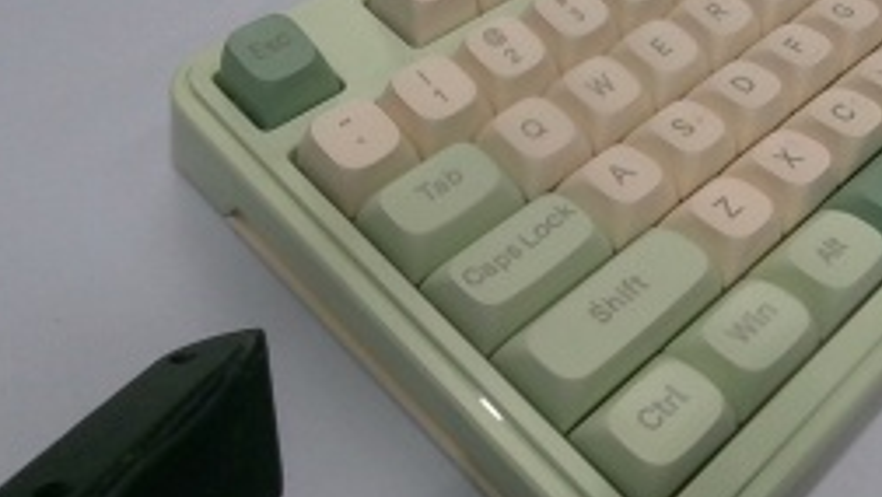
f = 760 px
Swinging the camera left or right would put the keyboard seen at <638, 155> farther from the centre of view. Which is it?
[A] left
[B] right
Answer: [A] left
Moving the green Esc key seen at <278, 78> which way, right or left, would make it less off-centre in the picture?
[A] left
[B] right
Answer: [B] right
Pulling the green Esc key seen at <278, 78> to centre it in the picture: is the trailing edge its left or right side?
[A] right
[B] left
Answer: [B] left
